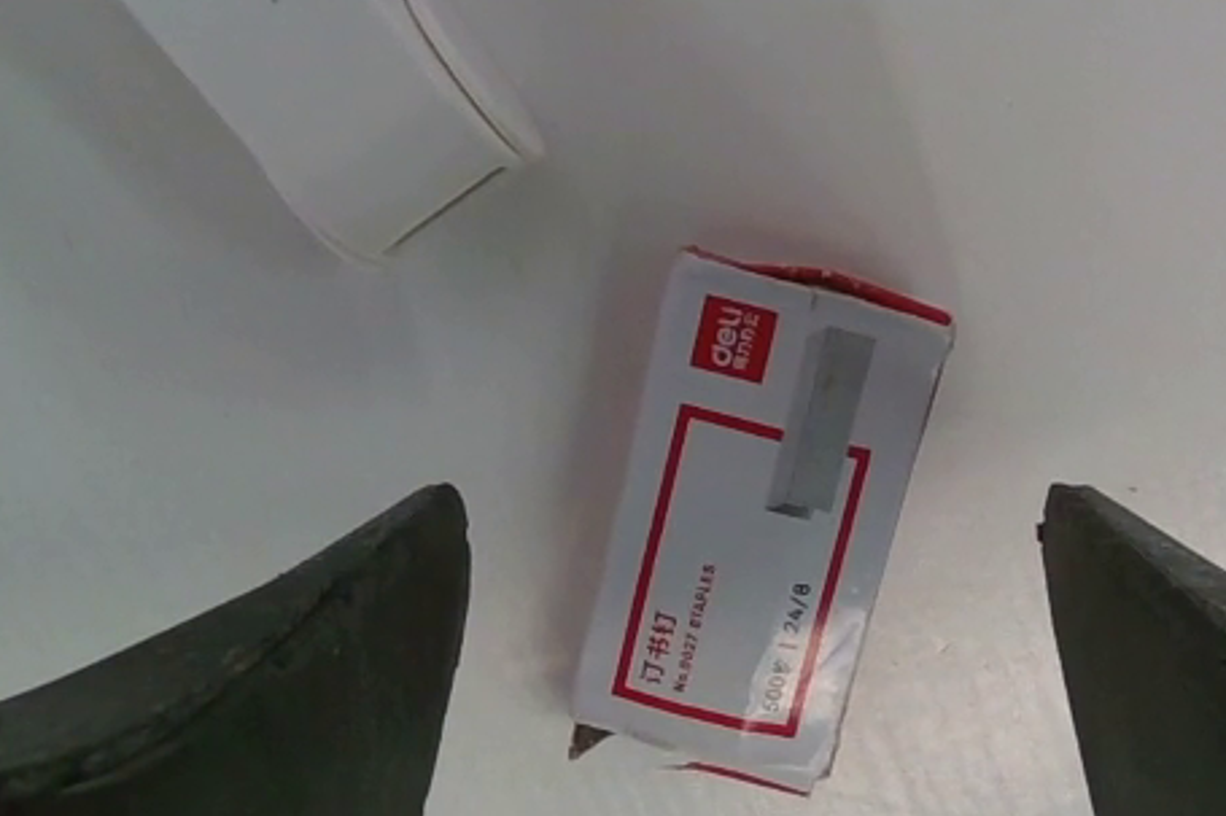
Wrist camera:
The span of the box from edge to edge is 3.8 cm.
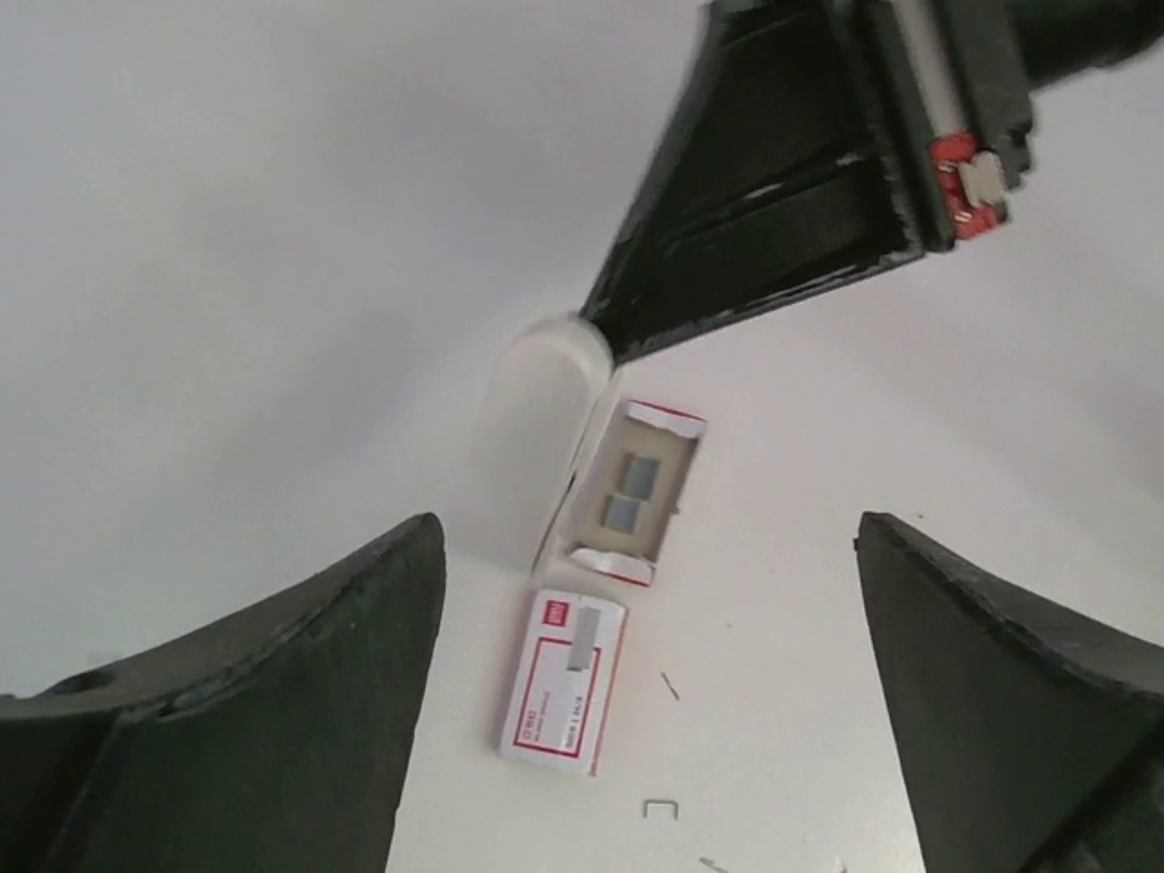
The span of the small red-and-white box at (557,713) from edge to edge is 3.7 cm.
